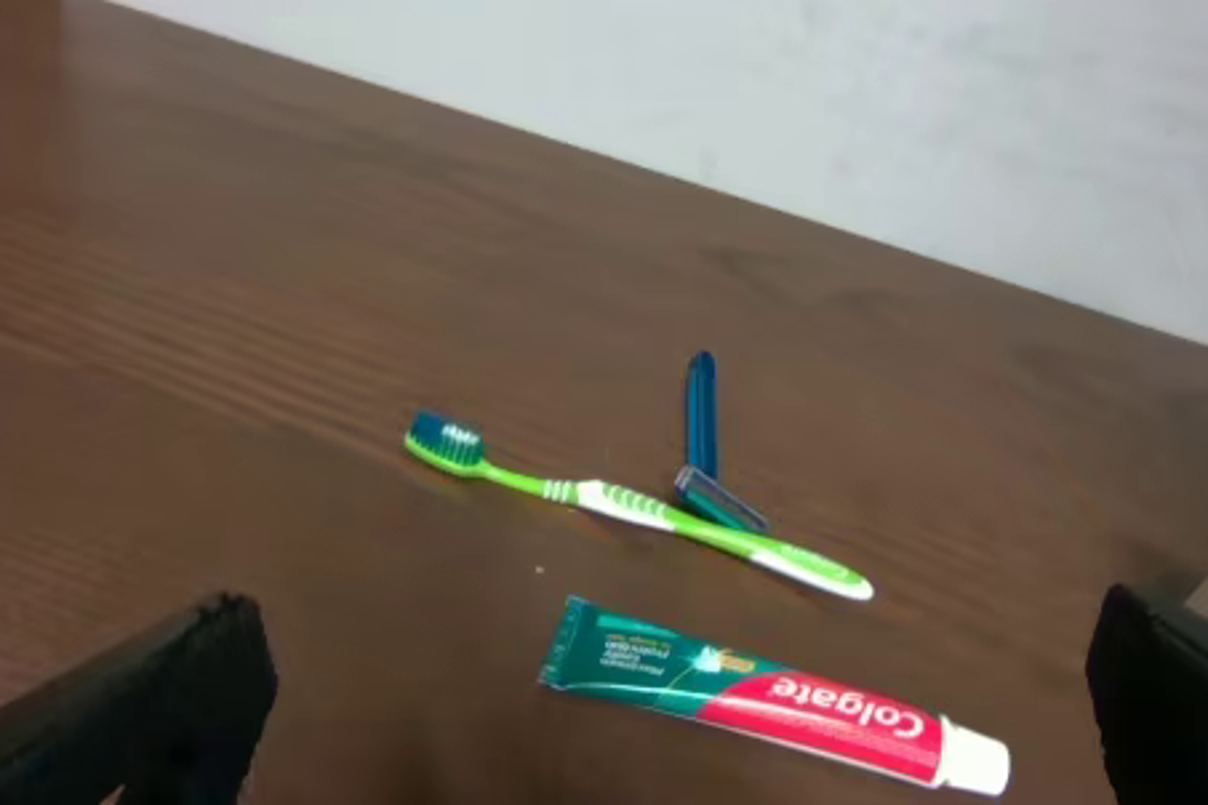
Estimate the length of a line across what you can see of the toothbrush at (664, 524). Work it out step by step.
True size ~ 18.4 cm
Endpoints: (411, 431), (866, 598)
Size in pixels = sqrt((866 - 411)**2 + (598 - 431)**2) = 485 px
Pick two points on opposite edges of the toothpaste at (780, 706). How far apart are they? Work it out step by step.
True size ~ 2.2 cm
Endpoints: (770, 740), (793, 669)
Size in pixels = sqrt((793 - 770)**2 + (740 - 669)**2) = 75 px
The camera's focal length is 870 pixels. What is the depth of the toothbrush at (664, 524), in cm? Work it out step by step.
Distance = focal length * true size / size in pixels = 870 * 18.4 / 485 = 33.0 cm
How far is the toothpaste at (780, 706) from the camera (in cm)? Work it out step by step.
Distance = focal length * true size / size in pixels = 870 * 2.2 / 75 = 25.5 cm
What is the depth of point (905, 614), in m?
0.328
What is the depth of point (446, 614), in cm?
27.9
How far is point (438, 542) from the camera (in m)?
0.301
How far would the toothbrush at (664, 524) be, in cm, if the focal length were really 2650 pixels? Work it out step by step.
Distance = focal length * true size / size in pixels = 2650 * 18.4 / 485 = 100.5 cm
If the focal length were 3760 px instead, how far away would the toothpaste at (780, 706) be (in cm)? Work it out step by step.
Distance = focal length * true size / size in pixels = 3760 * 2.2 / 75 = 110.3 cm
